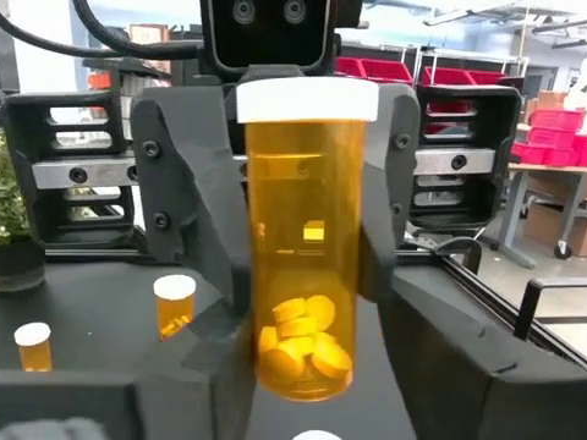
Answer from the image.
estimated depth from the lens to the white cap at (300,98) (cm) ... 7
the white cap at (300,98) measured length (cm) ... 3
